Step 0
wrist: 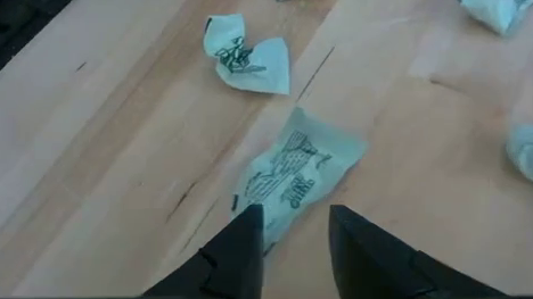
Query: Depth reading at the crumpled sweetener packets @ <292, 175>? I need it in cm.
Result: 13.7 cm
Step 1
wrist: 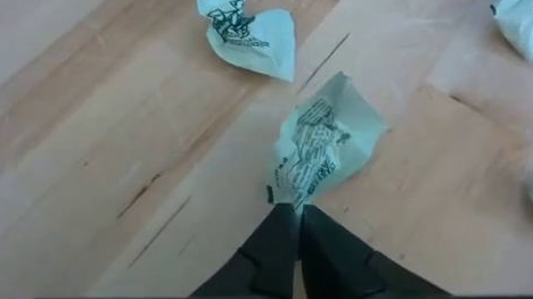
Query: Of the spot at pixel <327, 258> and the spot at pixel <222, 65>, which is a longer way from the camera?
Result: The spot at pixel <222, 65>
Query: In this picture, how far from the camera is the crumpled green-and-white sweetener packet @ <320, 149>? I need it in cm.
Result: 11.3 cm
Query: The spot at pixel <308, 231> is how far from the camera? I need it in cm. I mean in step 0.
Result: 13.2 cm
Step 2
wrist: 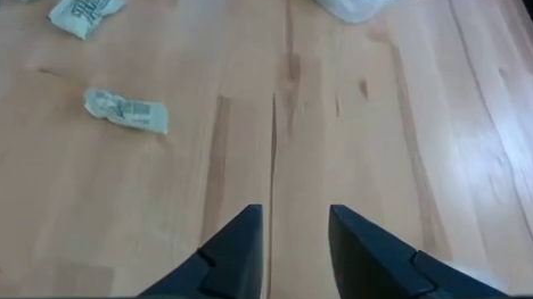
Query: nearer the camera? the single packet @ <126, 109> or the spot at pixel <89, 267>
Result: The spot at pixel <89, 267>
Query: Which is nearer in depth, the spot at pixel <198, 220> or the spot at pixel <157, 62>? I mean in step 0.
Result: The spot at pixel <198, 220>
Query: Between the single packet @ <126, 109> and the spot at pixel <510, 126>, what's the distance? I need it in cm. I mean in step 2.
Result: 35.6 cm
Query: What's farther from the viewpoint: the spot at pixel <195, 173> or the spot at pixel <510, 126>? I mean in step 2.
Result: The spot at pixel <510, 126>
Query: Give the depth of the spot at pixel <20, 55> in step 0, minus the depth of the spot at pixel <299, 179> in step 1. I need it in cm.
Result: 8.7 cm
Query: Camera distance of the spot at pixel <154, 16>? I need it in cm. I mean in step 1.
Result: 13.9 cm
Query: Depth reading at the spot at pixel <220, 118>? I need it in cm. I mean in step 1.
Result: 12.3 cm
